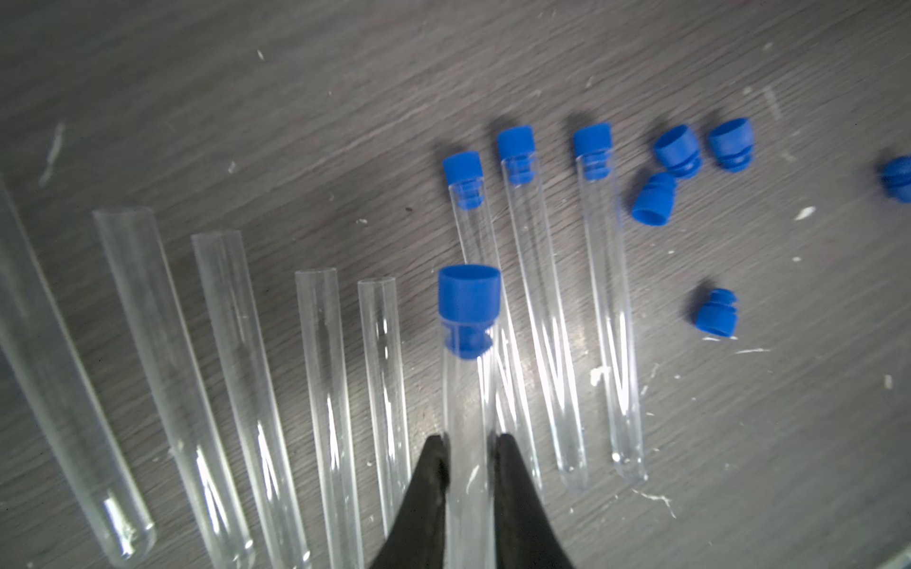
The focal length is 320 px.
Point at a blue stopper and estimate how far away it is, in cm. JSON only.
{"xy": [678, 143], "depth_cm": 13.8}
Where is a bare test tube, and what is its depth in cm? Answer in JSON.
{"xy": [219, 255], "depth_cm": 12.8}
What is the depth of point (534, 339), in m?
0.153
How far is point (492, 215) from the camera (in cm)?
14.3
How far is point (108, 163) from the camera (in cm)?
12.0
